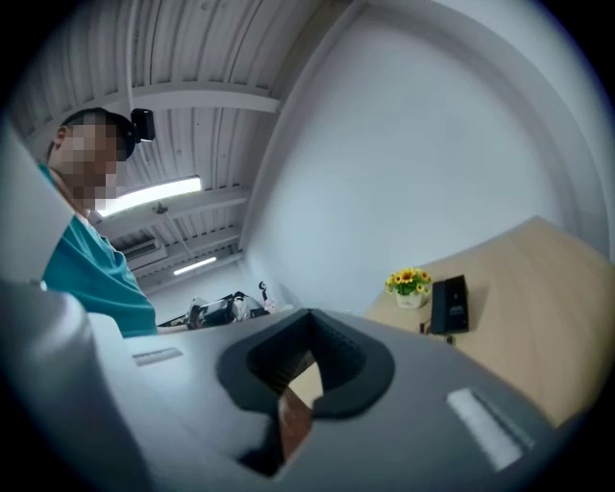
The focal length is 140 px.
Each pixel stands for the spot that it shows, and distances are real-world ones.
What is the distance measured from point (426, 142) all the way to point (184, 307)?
5741mm

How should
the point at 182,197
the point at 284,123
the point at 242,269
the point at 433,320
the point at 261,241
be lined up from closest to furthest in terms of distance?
the point at 433,320 → the point at 284,123 → the point at 182,197 → the point at 261,241 → the point at 242,269

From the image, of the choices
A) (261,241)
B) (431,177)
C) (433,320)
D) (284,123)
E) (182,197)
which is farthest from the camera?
(261,241)

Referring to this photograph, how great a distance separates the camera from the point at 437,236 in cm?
65.4

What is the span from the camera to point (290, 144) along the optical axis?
50.64 inches

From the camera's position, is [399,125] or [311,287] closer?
[399,125]

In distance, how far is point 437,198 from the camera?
599 mm

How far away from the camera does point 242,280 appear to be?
4.564 m

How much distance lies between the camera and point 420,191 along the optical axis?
659mm

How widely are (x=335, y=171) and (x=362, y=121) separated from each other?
40.1cm

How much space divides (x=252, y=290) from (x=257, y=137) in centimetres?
428.8

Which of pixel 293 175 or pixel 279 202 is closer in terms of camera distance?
pixel 293 175

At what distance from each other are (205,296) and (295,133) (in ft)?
15.969

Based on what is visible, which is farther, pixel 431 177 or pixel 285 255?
pixel 285 255

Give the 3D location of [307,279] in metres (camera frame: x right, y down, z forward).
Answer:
(-0.019, 0.487, 1.871)

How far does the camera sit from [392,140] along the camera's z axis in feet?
2.184

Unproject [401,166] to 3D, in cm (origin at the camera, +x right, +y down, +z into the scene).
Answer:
(52.7, -42.9, 69.0)

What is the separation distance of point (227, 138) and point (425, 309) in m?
2.212

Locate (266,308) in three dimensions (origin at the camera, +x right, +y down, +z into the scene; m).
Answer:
(-0.491, 0.786, 1.584)

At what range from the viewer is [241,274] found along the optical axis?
461.4cm

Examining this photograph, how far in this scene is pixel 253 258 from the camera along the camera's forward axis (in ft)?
11.615

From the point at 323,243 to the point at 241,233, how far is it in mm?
2616

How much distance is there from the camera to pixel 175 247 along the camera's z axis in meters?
2.700
